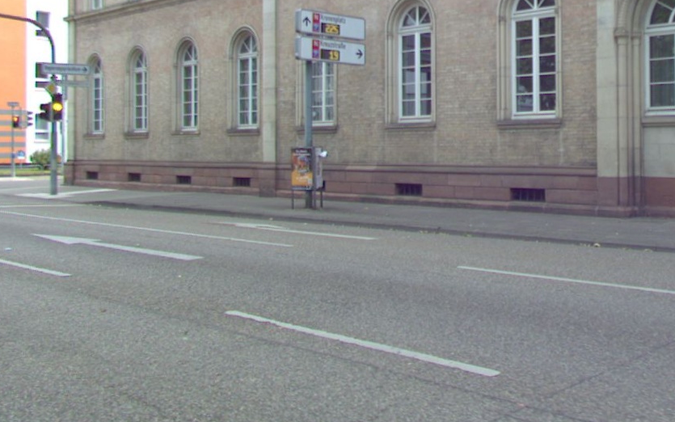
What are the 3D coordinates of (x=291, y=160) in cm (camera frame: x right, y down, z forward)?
(-110, -125, 2087)

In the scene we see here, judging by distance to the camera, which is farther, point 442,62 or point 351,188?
point 351,188

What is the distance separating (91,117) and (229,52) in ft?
29.9

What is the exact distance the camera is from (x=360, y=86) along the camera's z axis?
1877 cm

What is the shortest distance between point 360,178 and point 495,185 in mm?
3989

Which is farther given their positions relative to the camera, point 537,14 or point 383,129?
point 383,129

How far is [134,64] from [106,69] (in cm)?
157

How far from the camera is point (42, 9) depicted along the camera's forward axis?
4705cm

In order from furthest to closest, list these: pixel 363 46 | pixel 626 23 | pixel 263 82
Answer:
pixel 263 82, pixel 363 46, pixel 626 23

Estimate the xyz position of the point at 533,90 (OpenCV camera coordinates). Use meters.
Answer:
(3.83, -2.26, 15.25)

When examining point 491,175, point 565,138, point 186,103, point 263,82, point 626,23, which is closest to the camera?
point 626,23

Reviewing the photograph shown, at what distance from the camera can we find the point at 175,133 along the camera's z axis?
84.5 ft

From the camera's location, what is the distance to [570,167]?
1448 centimetres

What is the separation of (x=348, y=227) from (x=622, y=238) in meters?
5.43

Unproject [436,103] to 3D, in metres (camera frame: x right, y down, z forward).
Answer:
(2.12, -2.19, 16.96)

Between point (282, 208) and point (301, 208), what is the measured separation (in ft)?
1.60

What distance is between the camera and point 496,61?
51.4ft

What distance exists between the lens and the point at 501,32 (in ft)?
51.1

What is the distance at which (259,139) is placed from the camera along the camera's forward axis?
73.5ft

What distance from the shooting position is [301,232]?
47.1 feet

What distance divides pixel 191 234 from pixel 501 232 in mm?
5091

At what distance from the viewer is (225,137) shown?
23741 mm

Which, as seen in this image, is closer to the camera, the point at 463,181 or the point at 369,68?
the point at 463,181
